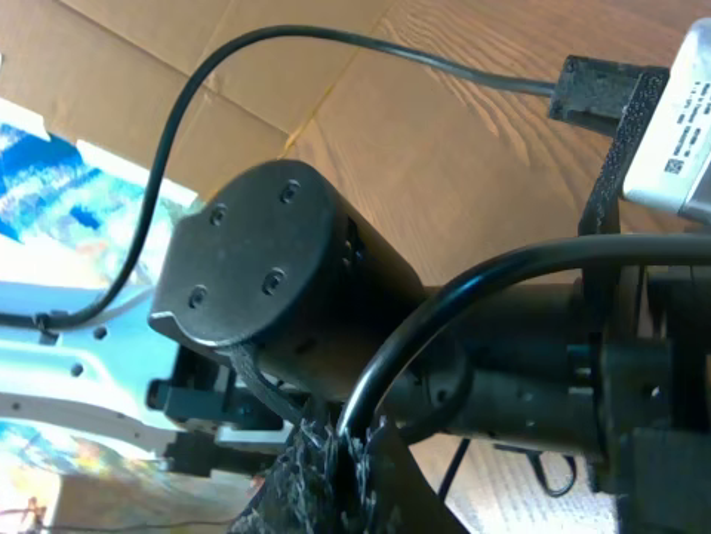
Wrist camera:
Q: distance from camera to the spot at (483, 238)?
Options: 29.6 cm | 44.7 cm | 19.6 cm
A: 44.7 cm
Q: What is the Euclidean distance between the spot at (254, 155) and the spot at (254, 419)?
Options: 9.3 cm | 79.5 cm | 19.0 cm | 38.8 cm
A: 79.5 cm
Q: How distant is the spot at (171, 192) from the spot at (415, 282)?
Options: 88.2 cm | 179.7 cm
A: 88.2 cm
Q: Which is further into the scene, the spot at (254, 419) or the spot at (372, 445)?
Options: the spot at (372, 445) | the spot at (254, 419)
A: the spot at (254, 419)
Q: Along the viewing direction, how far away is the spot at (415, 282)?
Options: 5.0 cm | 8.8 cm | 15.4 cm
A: 15.4 cm
